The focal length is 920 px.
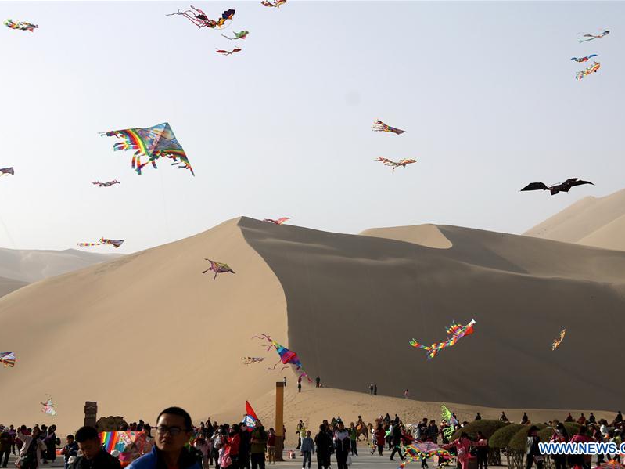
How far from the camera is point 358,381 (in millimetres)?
48664

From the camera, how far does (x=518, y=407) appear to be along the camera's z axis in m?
50.3

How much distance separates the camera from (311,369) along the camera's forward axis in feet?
156

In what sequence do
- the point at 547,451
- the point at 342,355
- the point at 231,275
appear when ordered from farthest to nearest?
the point at 231,275 → the point at 342,355 → the point at 547,451

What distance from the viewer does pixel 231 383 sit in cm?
4727

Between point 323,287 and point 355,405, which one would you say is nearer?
point 355,405

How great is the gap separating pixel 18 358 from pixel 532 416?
34.3 metres

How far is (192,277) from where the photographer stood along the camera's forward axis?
219 ft

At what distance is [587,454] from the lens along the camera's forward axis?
14059mm

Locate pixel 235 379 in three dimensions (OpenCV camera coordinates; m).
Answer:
(-3.96, 7.48, 47.58)

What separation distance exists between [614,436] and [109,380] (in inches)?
1433

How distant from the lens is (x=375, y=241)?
252 ft

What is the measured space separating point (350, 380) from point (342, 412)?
355 inches

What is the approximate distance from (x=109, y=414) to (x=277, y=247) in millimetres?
23274

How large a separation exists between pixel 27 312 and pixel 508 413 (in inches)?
1565

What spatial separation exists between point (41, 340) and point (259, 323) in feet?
59.5

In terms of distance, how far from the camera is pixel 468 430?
86.9 feet

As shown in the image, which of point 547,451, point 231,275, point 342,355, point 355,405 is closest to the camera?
point 547,451

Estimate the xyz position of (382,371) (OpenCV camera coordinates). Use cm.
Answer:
(382, 750, 5051)

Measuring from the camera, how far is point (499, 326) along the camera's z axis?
6072cm

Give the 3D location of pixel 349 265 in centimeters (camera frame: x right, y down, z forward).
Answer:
(262, 218, 6576)

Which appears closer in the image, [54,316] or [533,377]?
[533,377]

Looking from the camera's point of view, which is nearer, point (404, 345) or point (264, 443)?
point (264, 443)
